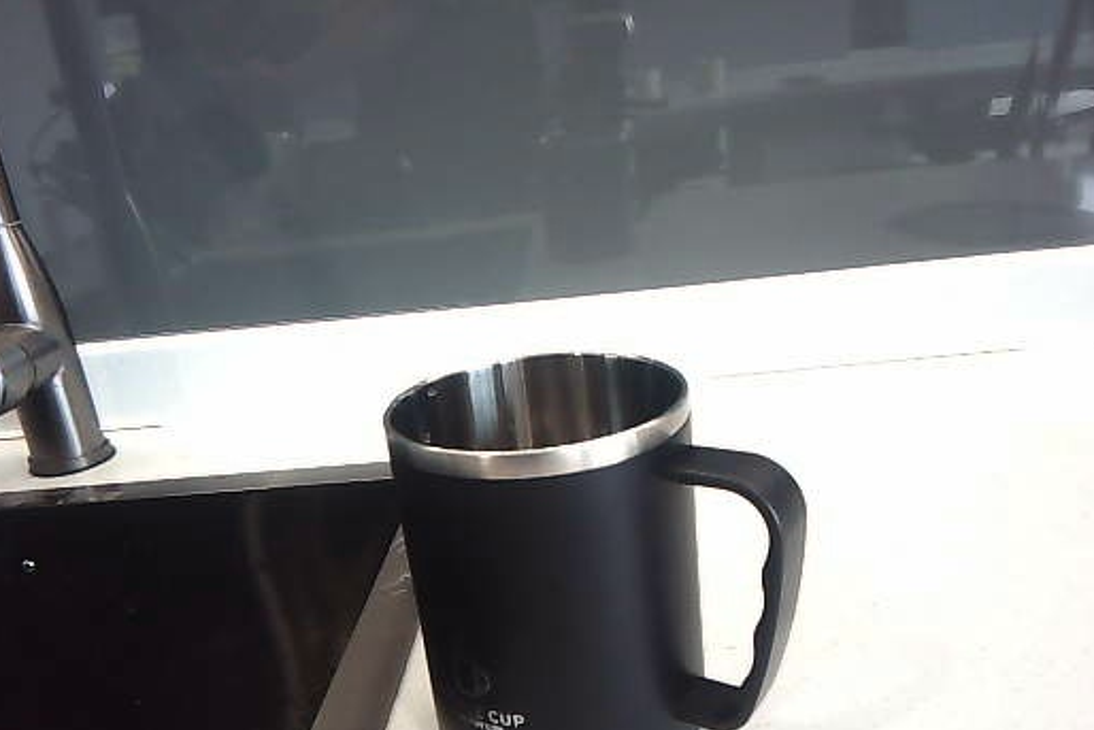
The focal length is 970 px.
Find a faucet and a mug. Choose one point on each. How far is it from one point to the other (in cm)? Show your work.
Faucet: pixel (24, 367), depth ≈ 52.8 cm
Mug: pixel (543, 471), depth ≈ 23.0 cm
Offset across the image ≈ 28.8 cm
Depth offset = 52.8 − 23.0 = 29.8 cm
Distance = √(offset across the image² + depth offset²) = √(28.8² + 29.8²) = 41.4 cm
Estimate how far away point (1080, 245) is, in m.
0.58
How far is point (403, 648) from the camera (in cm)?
35.5
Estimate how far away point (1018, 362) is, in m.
0.58
